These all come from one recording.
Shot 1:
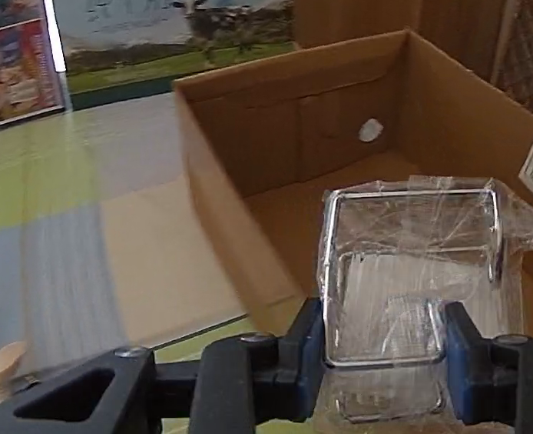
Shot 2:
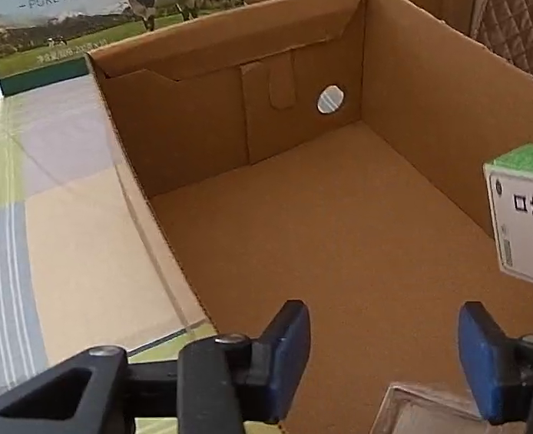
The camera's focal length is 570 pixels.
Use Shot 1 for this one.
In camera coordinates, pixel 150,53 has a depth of 618 millimeters.
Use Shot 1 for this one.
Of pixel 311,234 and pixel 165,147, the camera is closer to pixel 311,234.
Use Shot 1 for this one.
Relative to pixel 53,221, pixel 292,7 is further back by 121 millimeters.
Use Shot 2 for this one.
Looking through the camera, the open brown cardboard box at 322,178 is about 434 millimeters away.
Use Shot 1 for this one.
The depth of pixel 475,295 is 149 millimeters.
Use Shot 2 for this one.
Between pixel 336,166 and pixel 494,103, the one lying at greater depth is pixel 336,166.
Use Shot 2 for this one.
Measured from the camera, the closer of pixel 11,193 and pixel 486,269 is pixel 486,269.
